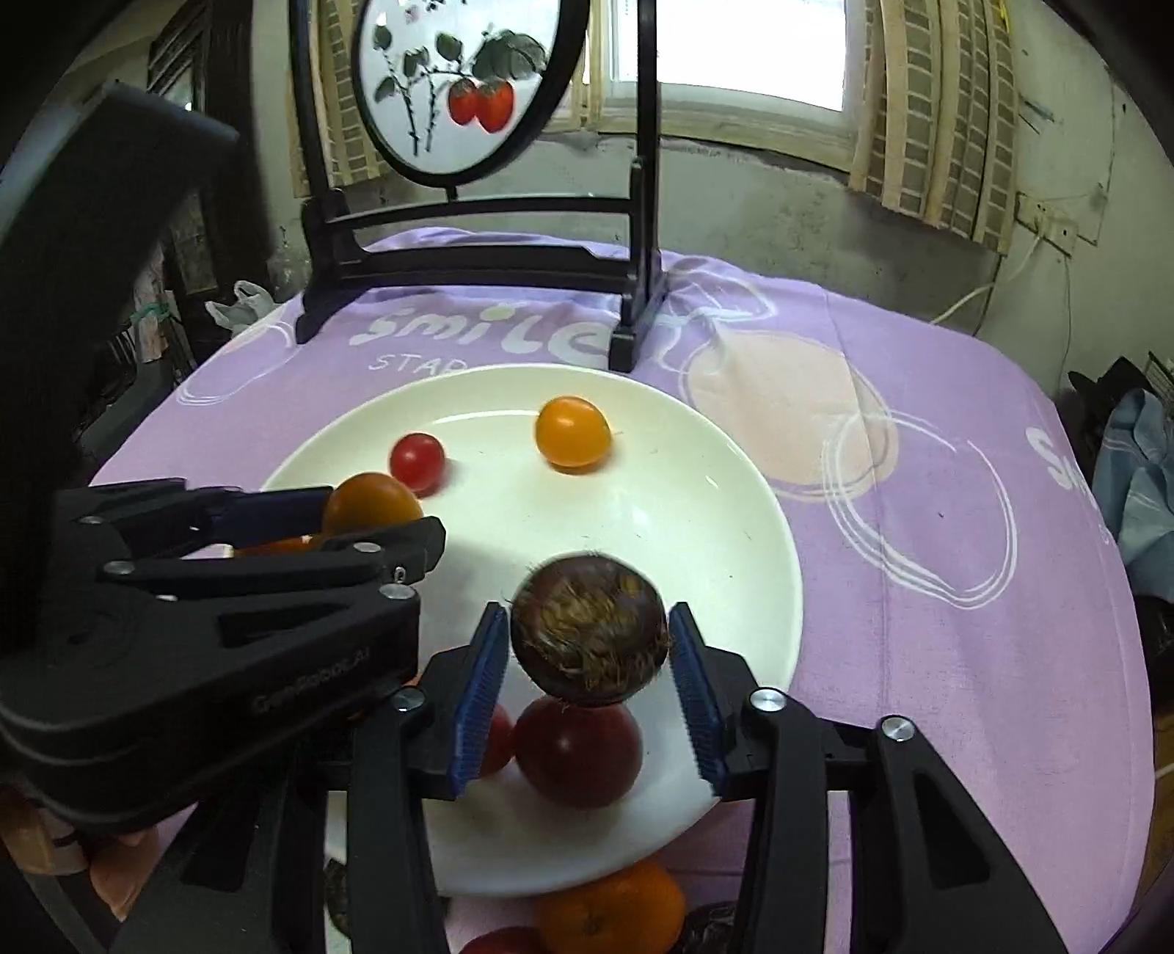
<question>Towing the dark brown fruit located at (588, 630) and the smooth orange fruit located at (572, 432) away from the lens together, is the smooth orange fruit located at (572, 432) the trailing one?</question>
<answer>no</answer>
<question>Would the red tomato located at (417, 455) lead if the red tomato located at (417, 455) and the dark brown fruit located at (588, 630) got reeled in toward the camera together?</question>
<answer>no</answer>
